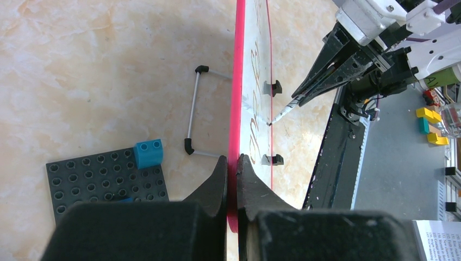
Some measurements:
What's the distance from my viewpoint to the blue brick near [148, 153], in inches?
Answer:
11.8 inches
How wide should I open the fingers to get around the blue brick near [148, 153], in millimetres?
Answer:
35 millimetres
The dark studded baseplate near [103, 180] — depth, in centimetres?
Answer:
29.2 centimetres
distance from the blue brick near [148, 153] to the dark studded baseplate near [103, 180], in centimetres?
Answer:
6.4 centimetres
